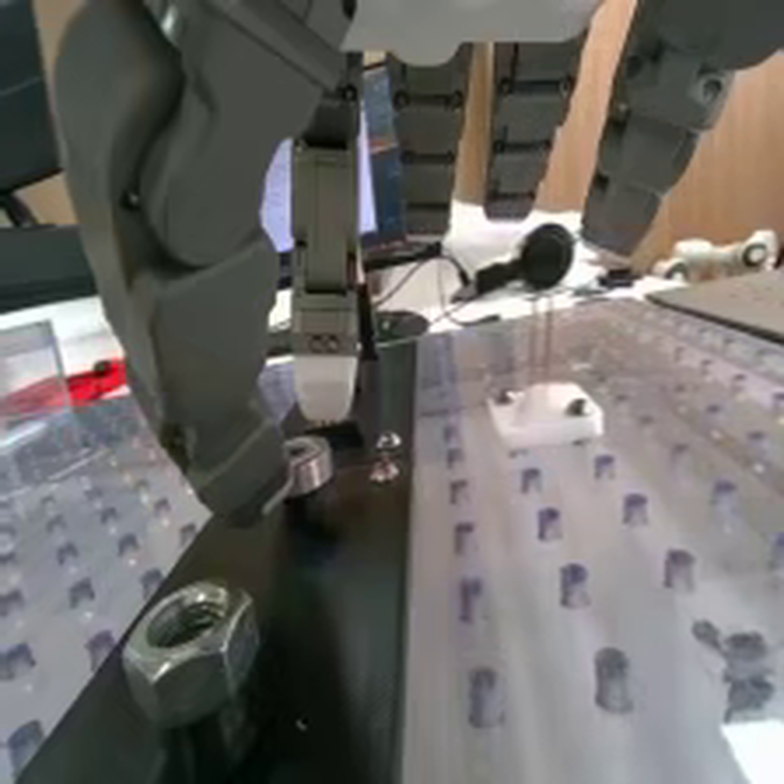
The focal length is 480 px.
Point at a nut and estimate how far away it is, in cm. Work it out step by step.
Location: (197, 645)
Edges: (168, 601), (220, 704)
Apparent span = √((220 − 168)² + (704 − 601)²) = 115 px
Actual span ≈ 1.8 cm
Depth = focal length × actual span / apparent span = 480 × 1.8 / 115 = 7.5 cm
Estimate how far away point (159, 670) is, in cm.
7.2
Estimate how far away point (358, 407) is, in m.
0.238
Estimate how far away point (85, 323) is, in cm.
120.2
